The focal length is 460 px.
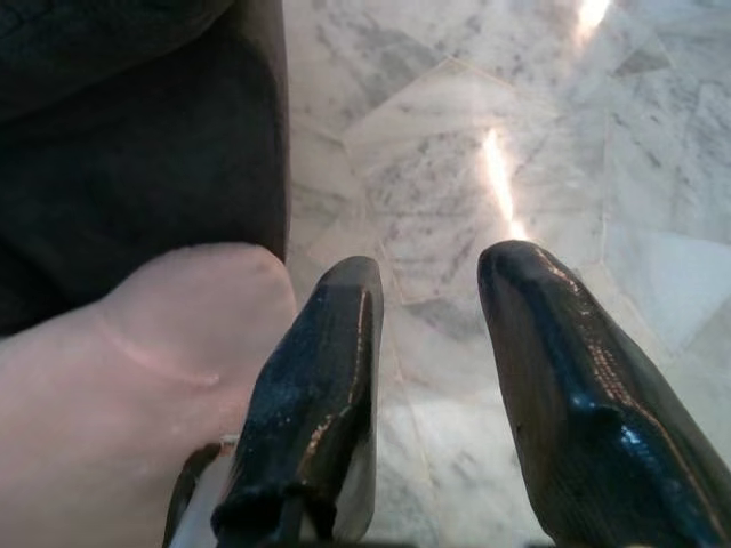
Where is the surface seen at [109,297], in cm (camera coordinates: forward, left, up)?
(36.1, 20.8, -2.7)

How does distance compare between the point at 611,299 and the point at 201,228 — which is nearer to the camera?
the point at 201,228

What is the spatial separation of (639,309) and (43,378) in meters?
0.731

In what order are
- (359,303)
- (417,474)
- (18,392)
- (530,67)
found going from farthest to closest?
(530,67), (417,474), (18,392), (359,303)

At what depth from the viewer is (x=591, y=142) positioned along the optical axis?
833 mm

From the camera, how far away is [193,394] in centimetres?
33.6

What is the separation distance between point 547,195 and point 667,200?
0.708ft

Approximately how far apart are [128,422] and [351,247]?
0.428m

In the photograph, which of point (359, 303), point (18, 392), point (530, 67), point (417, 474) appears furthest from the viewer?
point (530, 67)

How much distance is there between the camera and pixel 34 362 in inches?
12.60

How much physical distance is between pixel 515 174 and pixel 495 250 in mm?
749

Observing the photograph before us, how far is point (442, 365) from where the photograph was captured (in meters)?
0.622

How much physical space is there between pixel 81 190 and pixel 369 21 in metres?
0.836

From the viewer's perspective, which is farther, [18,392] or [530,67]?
[530,67]

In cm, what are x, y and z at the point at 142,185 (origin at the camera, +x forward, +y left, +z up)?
(28.6, 14.3, 4.9)

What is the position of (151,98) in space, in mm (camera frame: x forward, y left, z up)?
(223, 107, 80)

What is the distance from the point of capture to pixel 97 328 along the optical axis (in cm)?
33.6

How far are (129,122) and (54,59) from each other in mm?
65

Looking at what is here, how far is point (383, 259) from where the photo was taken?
69.1cm

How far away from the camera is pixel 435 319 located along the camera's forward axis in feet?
2.137

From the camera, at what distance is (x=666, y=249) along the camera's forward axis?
0.745 meters

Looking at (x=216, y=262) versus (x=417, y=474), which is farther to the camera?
(x=417, y=474)

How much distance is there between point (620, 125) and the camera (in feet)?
2.819
